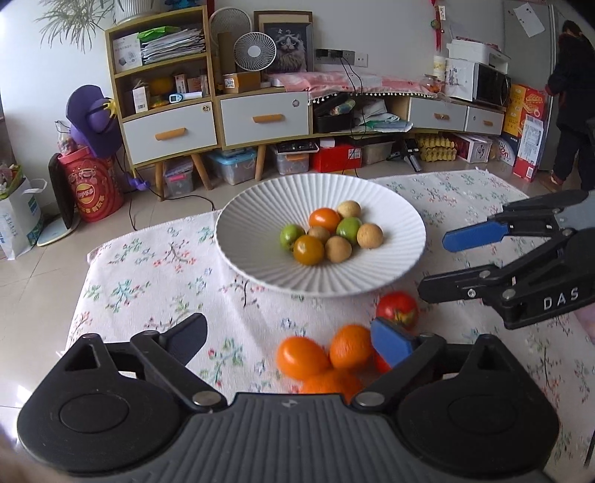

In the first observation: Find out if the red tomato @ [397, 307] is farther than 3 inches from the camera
yes
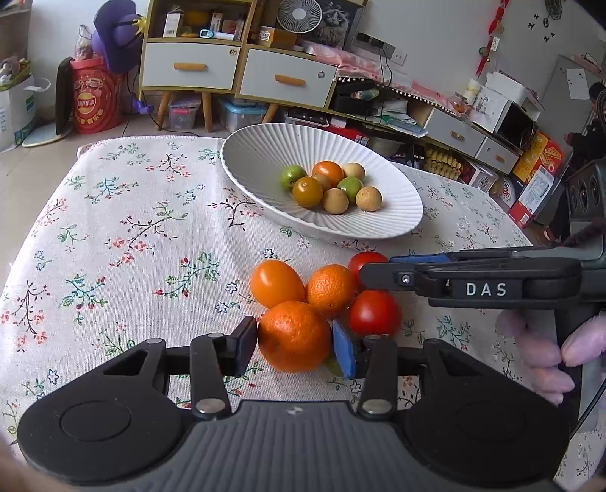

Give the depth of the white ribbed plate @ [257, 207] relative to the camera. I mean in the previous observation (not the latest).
Roughly 12.2 inches from the viewpoint.
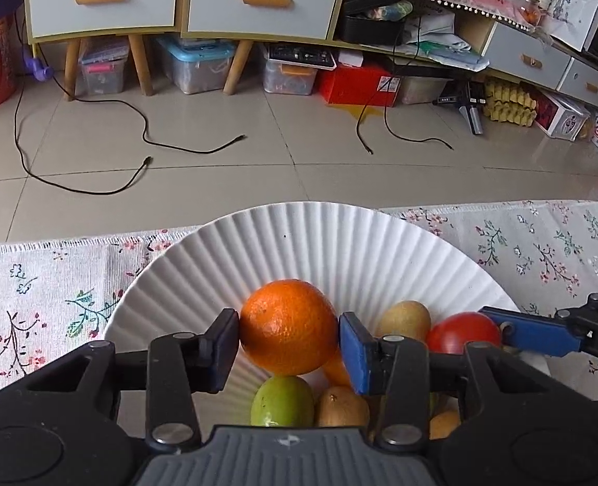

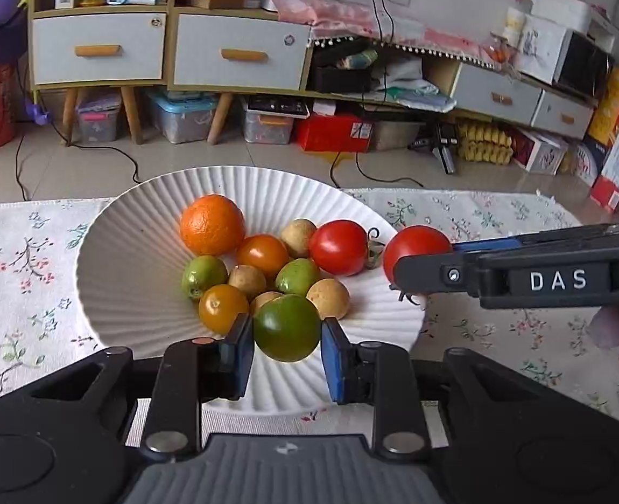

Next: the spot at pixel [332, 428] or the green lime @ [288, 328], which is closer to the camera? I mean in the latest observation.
That's the green lime @ [288, 328].
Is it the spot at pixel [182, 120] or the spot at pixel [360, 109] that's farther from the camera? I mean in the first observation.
The spot at pixel [360, 109] is the more distant one.
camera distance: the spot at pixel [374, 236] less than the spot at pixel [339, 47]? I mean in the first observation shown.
yes
